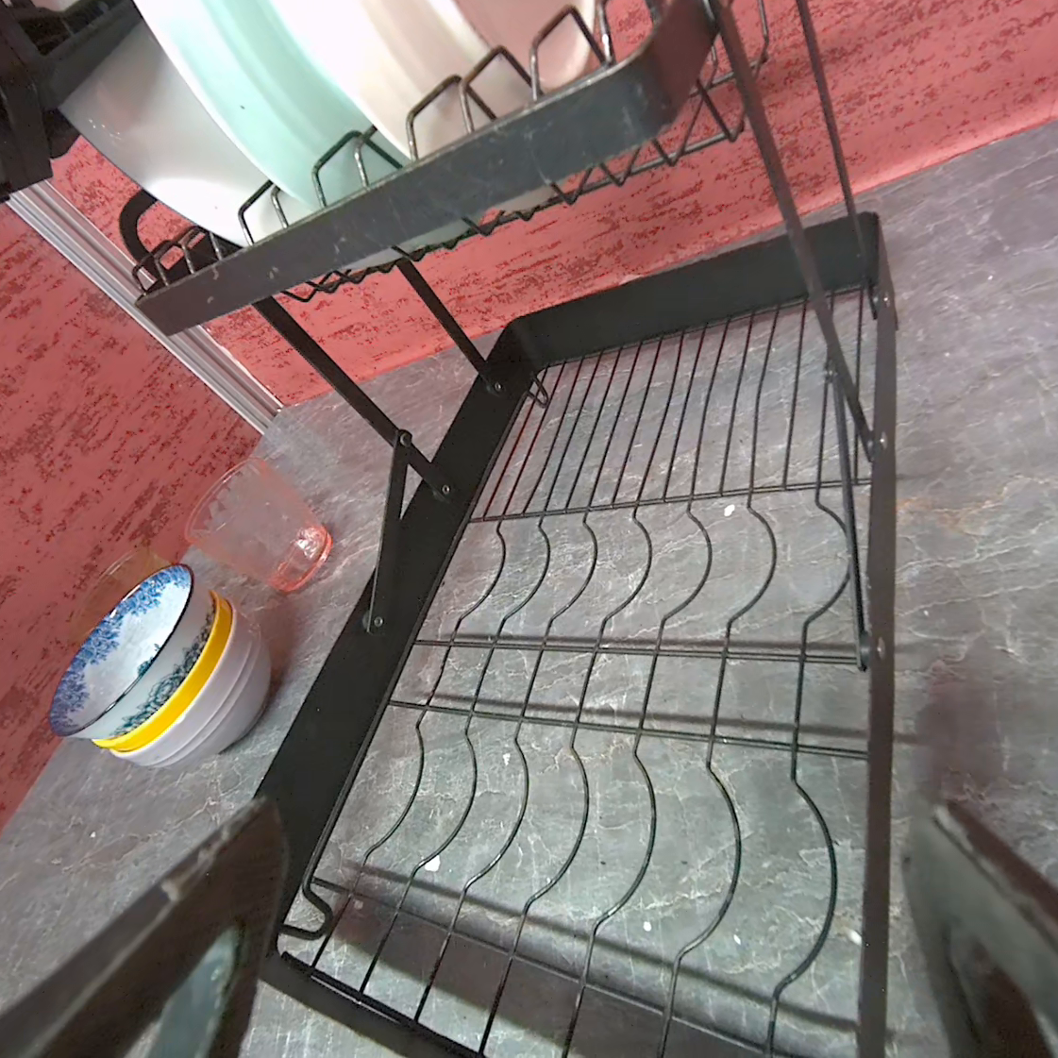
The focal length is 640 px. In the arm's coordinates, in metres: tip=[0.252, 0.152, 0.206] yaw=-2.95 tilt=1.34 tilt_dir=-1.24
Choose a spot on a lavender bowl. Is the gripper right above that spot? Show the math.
Lavender bowl: pixel (226, 711)
Going straight down, the gripper lands at: (873, 1042)
Gap right in the picture ≈ -0.360 m
Gap up in the picture ≈ 0.185 m
Picture right, in the arm's axes = (cos(yaw), sin(yaw)) = (cos(-2.95), sin(-2.95)) = (-0.982, -0.190)
Picture up, in the arm's axes = (-sin(yaw), cos(yaw)) = (0.190, -0.982)
Move = gap right × picture right + gap up × picture up = -0.360 × (-0.982, -0.190) + 0.185 × (0.190, -0.982) = (0.389, -0.113) m
Target = tip + move = (0.252, 0.152) + (0.389, -0.113) = (0.641, 0.039) m
Distance to move = √(0.389² + (-0.113)²) = 0.405 m
Lined up (within 0.02 m)? 0.405 ≥ 0.02, so no
